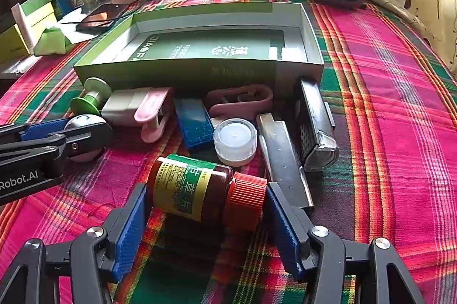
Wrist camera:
How long is the bottle from one end to the other? -> 56 millimeters
